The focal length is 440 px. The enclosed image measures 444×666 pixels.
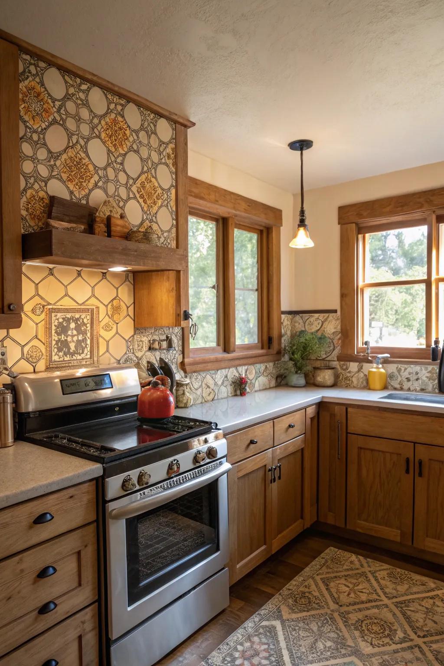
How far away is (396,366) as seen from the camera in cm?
325

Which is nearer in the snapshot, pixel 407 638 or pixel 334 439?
pixel 407 638

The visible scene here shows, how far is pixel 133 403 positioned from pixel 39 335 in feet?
1.83

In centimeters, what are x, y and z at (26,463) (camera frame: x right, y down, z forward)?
(-67, 45, 151)

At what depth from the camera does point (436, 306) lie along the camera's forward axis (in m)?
3.15

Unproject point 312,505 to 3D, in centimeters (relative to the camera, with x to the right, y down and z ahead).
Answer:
(60, 114, 293)

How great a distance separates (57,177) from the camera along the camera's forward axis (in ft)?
6.14

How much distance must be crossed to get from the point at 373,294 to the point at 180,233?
5.78 ft

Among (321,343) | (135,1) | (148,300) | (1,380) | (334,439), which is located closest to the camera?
(135,1)

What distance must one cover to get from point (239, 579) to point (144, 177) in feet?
7.13

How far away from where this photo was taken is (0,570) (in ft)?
4.13

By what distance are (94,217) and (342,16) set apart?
1.23m

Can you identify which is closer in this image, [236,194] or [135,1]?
[135,1]

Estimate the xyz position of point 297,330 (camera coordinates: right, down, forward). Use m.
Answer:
(0.65, -0.02, 3.81)

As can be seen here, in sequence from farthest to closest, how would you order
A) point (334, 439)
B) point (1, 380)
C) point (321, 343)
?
point (321, 343)
point (334, 439)
point (1, 380)

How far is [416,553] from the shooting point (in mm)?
2643

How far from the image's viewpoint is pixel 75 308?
2.08 metres

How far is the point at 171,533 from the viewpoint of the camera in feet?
6.03

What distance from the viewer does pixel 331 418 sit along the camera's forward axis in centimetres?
295

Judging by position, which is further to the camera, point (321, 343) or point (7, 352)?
point (321, 343)

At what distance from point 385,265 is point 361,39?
75.0 inches

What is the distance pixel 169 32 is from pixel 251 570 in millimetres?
2550

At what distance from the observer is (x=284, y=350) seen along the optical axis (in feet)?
12.0
